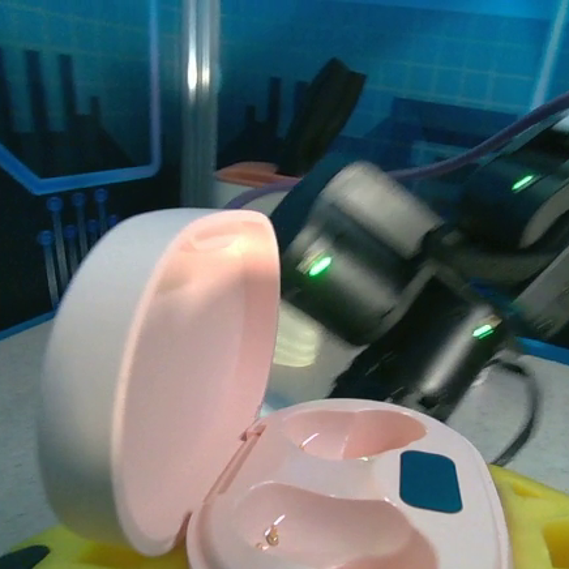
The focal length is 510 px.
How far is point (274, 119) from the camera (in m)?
0.780
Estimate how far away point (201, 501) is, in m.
0.064
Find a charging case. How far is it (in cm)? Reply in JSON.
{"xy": [321, 512], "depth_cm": 6.1}
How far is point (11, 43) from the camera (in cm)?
52.9
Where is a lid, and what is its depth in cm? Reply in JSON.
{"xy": [158, 358], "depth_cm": 6.3}
